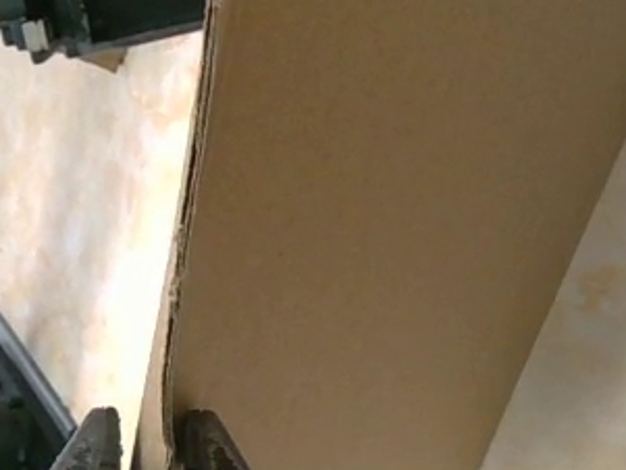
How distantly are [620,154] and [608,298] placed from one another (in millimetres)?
38

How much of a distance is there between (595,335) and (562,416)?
0.081ft

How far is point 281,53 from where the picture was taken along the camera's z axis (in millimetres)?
123

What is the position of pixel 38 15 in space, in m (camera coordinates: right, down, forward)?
(-0.089, -0.071, 0.286)

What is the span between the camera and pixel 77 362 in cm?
52.0

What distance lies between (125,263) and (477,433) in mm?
265

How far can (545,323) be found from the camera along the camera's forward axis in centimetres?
26.4

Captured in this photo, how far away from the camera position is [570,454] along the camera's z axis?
254mm

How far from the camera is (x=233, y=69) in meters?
0.118

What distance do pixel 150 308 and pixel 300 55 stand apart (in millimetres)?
341

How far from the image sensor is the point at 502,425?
272 mm

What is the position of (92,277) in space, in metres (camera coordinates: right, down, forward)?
(-0.128, 0.024, 0.509)

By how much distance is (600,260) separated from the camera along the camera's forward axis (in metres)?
0.252

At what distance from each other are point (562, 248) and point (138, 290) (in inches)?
10.55

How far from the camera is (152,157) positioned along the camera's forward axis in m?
0.458

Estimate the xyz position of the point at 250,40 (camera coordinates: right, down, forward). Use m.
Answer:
(-0.008, -0.025, 0.118)

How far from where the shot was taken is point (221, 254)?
5.04 inches
